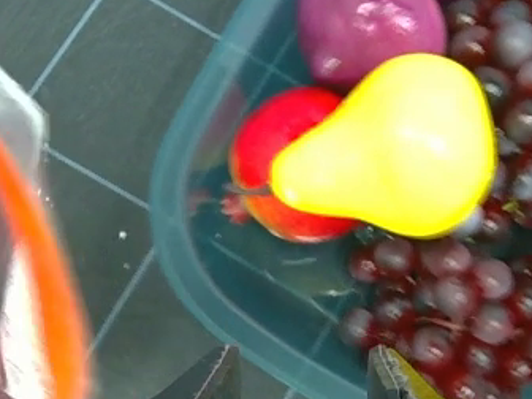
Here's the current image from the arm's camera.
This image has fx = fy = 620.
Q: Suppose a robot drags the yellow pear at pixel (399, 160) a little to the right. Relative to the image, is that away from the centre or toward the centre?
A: away from the centre
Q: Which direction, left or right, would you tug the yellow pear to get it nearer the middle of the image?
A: left
